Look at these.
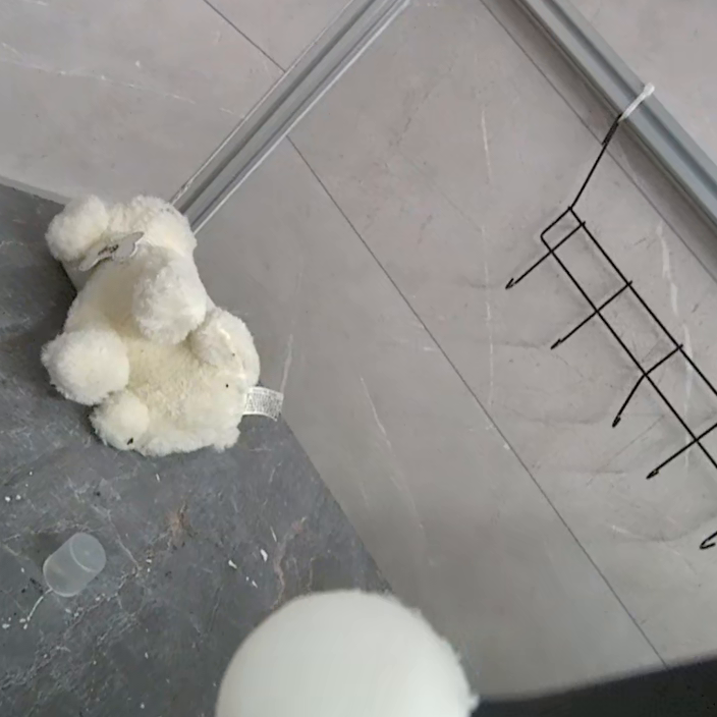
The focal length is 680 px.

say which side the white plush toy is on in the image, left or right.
Left
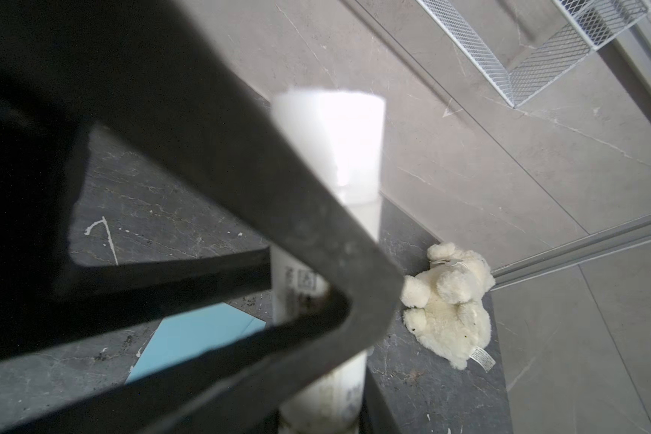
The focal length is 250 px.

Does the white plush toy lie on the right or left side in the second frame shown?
Right
